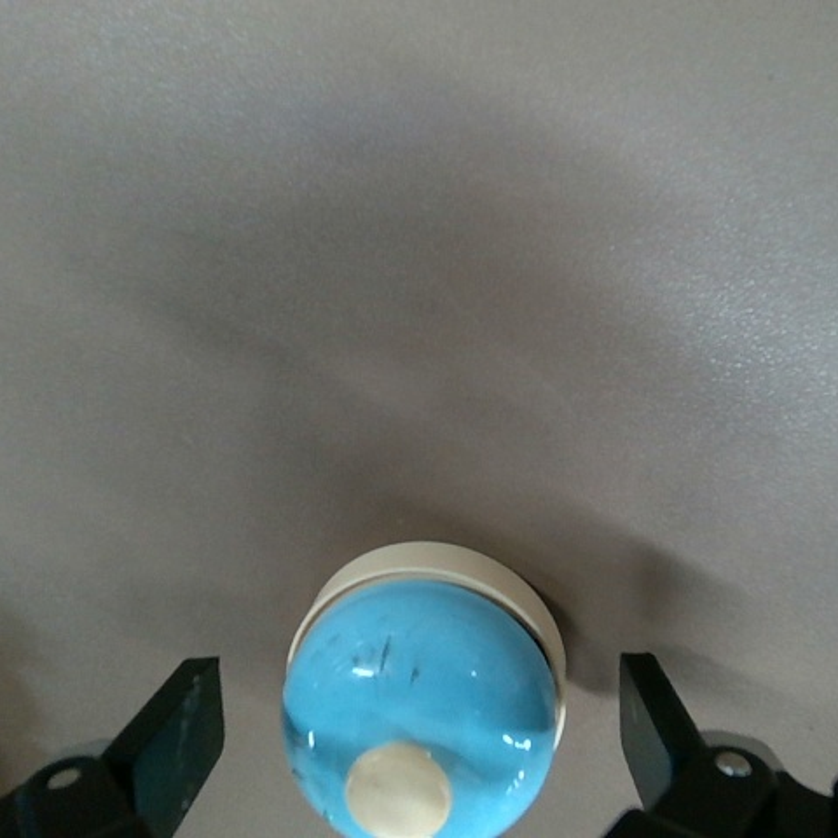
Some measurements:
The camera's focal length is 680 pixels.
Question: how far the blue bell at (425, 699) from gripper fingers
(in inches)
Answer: about 1.5 inches

